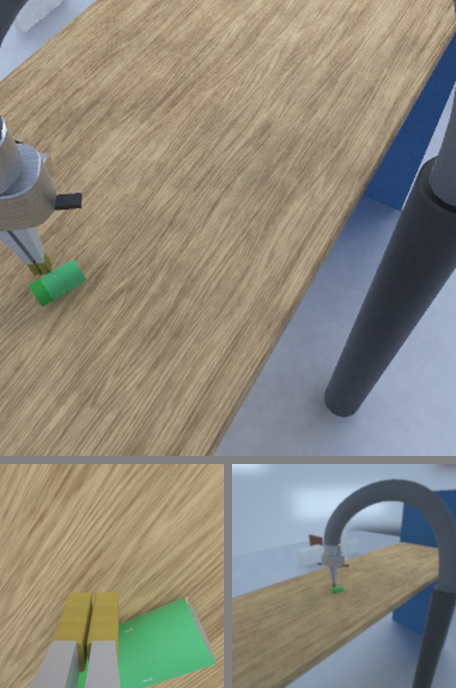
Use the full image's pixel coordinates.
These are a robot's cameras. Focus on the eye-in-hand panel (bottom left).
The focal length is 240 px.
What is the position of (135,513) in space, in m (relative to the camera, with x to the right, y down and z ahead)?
(0.008, -0.021, 0.082)

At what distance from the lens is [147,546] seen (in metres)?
0.087

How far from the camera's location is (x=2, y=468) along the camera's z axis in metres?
0.078

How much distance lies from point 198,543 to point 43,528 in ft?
0.181

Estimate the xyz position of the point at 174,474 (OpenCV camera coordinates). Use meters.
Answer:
(0.020, -0.032, 0.075)

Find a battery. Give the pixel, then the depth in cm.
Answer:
[160, 646], 8.1 cm

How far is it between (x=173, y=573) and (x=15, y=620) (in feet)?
0.233

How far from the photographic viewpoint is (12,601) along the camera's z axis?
104 millimetres

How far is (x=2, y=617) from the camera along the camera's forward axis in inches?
4.27

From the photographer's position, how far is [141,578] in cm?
9.5

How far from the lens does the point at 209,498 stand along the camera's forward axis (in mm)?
78

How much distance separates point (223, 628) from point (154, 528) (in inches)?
2.22

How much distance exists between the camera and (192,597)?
9.7cm

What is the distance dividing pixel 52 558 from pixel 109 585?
0.024m

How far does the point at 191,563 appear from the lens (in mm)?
90
